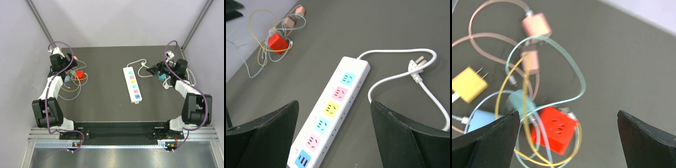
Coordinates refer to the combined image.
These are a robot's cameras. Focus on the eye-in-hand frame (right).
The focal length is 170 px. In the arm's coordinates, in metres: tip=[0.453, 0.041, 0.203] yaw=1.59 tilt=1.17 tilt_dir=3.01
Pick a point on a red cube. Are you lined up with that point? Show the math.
Red cube: at (553, 130)
Going straight down, the gripper lands at: (542, 125)
Gap right in the image ≈ 0.018 m
Gap up in the image ≈ -0.005 m
Image right, in the arm's axes = (cos(yaw), sin(yaw)) = (cos(1.59), sin(1.59)) = (-0.019, 1.000)
Image up, in the arm's axes = (-sin(yaw), cos(yaw)) = (-1.000, -0.019)
Move = gap right × image right + gap up × image up = 0.018 × (-0.019, 1.000) + (-0.005) × (-1.000, -0.019) = (0.005, 0.018) m
Target = tip + move = (0.453, 0.041) + (0.005, 0.018) = (0.458, 0.059) m
Length of the move = √(0.005² + 0.018²) = 0.019 m
Lined up (within 0.02 m)? 0.019 < 0.02, so yes
